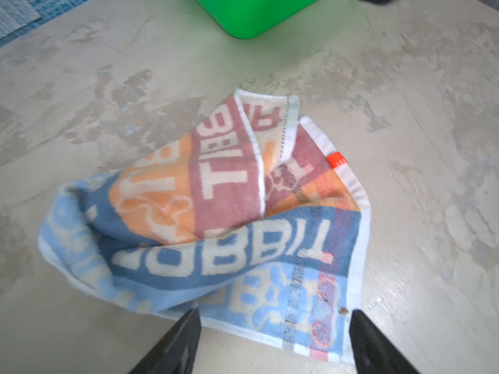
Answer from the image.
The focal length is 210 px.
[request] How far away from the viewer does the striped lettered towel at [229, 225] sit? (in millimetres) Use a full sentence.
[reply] The distance between the lens and the striped lettered towel is 191 mm.
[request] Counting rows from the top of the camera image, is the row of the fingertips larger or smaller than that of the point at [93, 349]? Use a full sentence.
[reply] The row number is smaller for the fingertips.
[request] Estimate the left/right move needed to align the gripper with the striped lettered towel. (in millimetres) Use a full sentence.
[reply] To line the gripper up with the striped lettered towel, it needs to move 40 mm left.
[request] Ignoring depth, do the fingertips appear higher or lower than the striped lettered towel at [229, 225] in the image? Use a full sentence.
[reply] In the image, the fingertips appear lower than the striped lettered towel at [229, 225].
